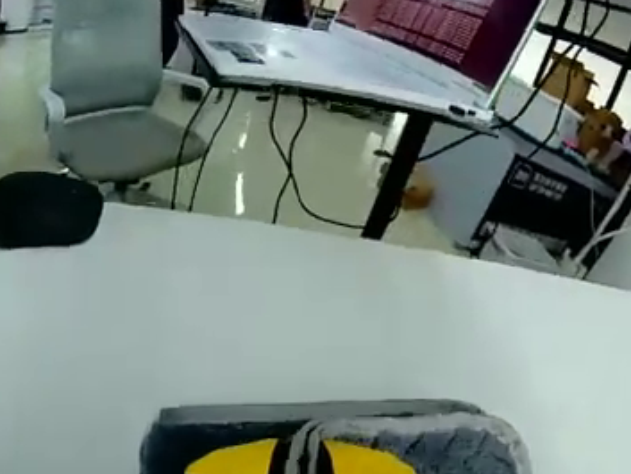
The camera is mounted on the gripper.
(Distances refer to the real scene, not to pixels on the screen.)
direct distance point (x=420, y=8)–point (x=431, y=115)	180 millimetres
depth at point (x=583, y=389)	252 millimetres
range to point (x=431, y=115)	311 millimetres
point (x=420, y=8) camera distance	377 millimetres
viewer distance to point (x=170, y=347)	184 millimetres
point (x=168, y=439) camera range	126 millimetres
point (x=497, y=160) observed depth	1717 millimetres
